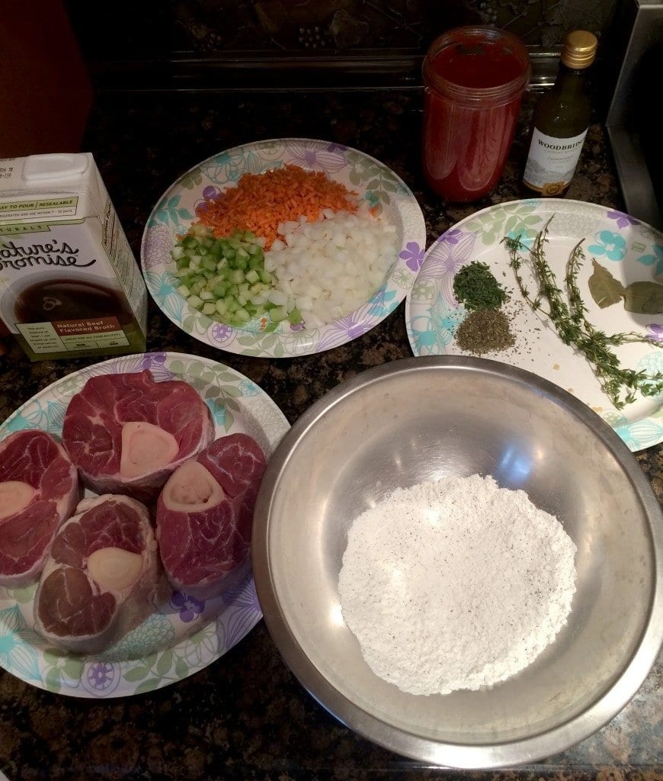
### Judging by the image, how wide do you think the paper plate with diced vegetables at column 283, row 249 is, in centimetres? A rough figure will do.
That'd be about 26 centimetres.

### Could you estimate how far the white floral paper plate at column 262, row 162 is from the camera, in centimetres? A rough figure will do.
Depth: 92 centimetres.

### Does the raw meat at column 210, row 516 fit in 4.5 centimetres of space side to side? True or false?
False.

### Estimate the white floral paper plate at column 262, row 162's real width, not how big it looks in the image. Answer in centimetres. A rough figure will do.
That'd be about 27 centimetres.

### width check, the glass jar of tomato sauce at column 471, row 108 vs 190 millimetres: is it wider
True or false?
False.

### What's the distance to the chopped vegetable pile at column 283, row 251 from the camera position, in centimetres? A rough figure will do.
Close to 85 centimetres.

